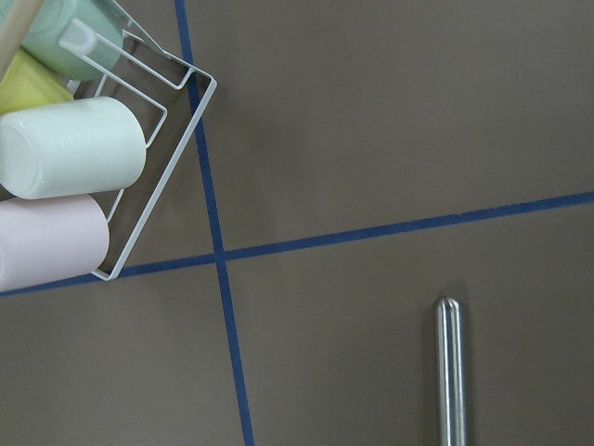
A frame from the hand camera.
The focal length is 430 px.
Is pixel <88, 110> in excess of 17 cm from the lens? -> yep
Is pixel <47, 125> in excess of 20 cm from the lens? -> yep
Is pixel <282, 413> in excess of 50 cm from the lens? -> nope
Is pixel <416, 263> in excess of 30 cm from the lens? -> yep
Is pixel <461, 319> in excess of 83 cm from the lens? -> nope
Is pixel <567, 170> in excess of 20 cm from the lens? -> yep
